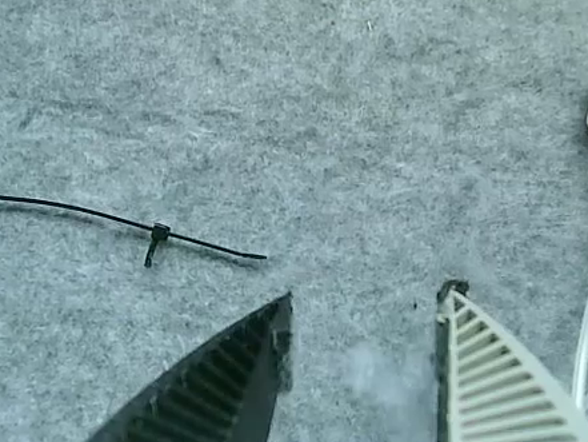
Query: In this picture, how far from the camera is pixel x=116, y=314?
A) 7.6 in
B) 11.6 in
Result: A
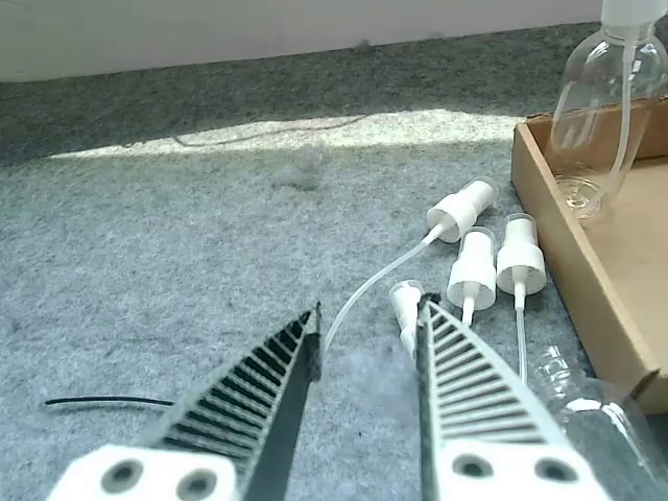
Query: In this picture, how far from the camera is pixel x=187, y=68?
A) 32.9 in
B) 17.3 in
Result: B
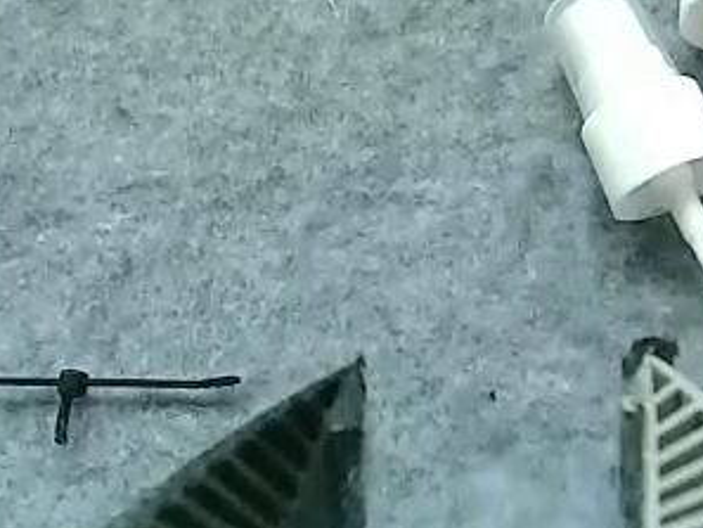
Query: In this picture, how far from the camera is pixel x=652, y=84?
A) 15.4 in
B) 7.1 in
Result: B
